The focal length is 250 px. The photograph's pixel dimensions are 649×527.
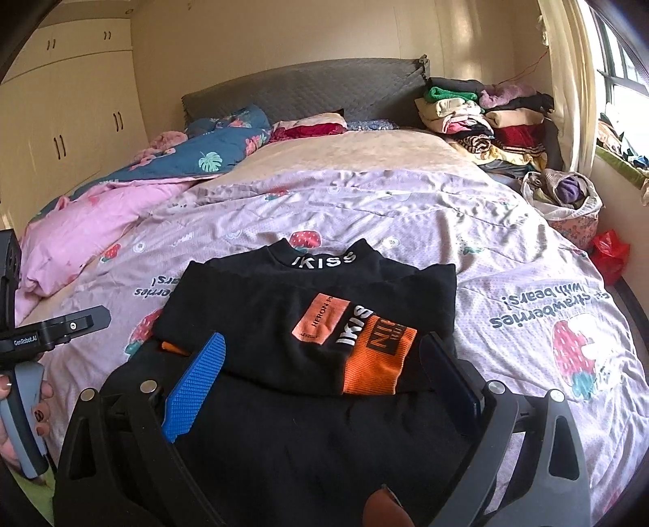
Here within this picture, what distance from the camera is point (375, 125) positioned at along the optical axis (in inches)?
61.16

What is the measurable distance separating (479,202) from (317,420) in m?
0.553

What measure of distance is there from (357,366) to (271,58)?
2357mm

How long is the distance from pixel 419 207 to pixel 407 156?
0.524 m

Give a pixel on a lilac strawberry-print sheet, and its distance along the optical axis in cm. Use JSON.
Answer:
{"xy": [426, 227], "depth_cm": 42.3}

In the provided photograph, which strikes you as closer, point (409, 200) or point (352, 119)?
point (409, 200)

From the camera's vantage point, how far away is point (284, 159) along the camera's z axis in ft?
3.369

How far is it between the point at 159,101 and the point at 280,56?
136.9cm

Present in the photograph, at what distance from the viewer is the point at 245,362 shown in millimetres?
226

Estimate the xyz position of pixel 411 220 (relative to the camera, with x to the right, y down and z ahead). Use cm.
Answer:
(17.0, -8.7, 44.8)

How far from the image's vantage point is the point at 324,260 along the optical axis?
35.8 centimetres

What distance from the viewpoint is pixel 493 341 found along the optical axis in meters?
0.219

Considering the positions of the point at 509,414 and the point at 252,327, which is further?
the point at 252,327

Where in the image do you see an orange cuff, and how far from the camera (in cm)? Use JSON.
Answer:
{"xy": [377, 356], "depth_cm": 22.1}

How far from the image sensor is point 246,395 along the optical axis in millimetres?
207

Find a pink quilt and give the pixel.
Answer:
[93, 227]

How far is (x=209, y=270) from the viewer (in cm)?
35.0

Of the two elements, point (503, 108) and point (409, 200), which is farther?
point (503, 108)

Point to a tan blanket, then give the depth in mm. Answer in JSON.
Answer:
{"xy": [344, 156], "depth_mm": 945}

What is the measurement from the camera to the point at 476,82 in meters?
1.068

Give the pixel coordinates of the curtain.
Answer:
[568,81]

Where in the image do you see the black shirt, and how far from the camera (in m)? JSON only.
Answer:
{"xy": [284, 312], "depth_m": 0.276}

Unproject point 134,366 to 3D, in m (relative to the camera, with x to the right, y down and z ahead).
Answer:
(-0.234, 0.125, 0.226)
